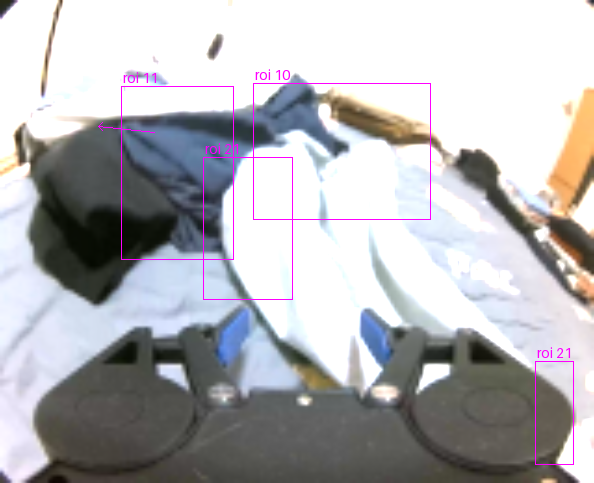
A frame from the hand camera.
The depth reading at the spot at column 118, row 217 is 169 mm.
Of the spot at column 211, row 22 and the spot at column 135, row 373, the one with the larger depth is the spot at column 211, row 22.
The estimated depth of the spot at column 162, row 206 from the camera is 216 mm.
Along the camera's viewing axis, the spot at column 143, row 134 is 231 mm out.
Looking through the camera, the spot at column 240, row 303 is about 215 mm away.
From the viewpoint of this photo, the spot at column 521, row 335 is 317 mm away.
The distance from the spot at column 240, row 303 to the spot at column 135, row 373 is 157 mm.
